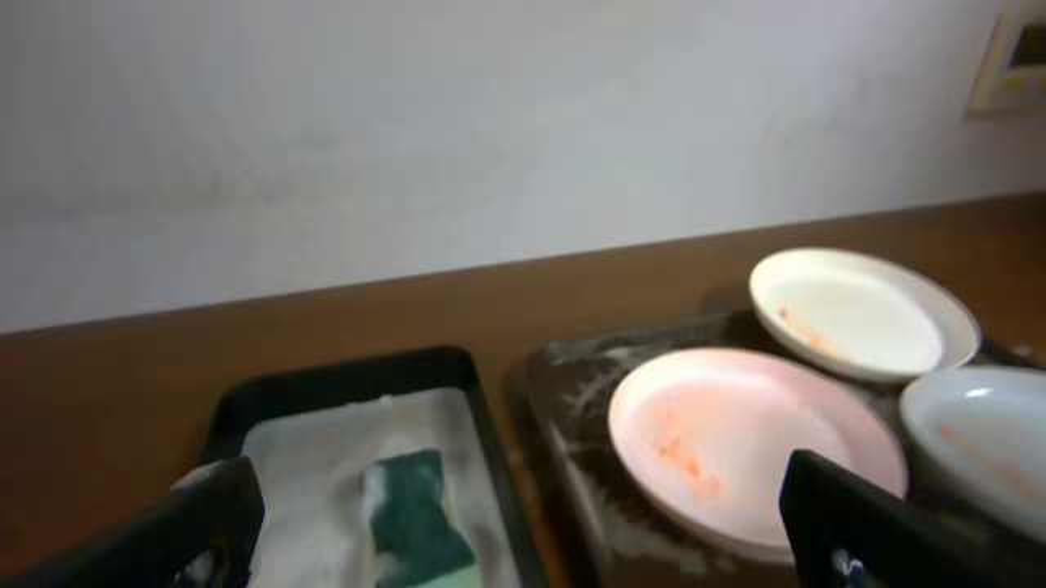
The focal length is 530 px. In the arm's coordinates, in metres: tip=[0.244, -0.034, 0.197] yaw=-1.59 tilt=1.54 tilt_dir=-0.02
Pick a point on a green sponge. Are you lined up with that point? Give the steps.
Green sponge: at (427, 557)
Where the gripper would land if lowered vertically: below the picture
Error right in the picture: about -0.054 m
Error up in the picture: about 0.109 m
Picture right, in the arm's axes = (cos(yaw), sin(yaw)) = (cos(-1.59), sin(-1.59)) = (-0.019, -1.000)
Picture up, in the arm's axes = (-sin(yaw), cos(yaw)) = (1.000, -0.019)
Move = error right * picture right + error up * picture up = -0.054 * (-0.019, -1.000) + 0.109 * (1.000, -0.019) = (0.110, 0.052) m
New position = tip + move = (0.244, -0.034) + (0.110, 0.052) = (0.354, 0.018) m
Length of the move = sqrt(0.110^2 + 0.052^2) = 0.122 m
Lined up (within 0.02 m)? 0.122 >= 0.02, so no
